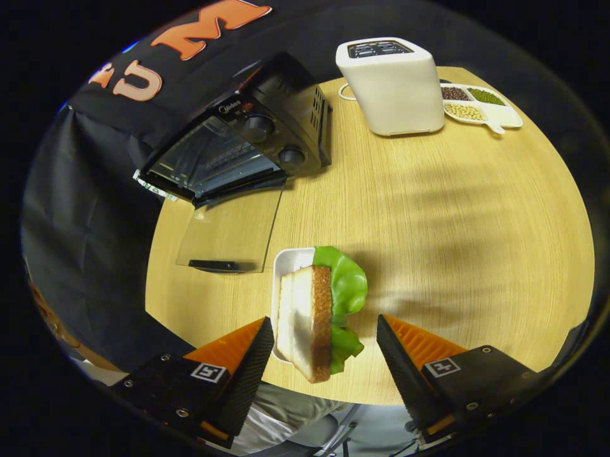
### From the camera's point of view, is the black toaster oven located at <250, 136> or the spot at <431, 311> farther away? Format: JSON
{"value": "black toaster oven located at <250, 136>"}

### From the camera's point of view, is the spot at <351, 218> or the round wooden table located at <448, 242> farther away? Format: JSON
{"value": "spot at <351, 218>"}

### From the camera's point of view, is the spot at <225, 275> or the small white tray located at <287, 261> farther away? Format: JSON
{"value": "spot at <225, 275>"}

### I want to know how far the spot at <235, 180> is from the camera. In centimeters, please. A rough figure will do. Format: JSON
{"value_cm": 36}

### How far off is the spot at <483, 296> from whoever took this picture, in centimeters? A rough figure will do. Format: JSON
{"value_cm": 15}

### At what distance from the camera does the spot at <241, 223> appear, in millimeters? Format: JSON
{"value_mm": 360}

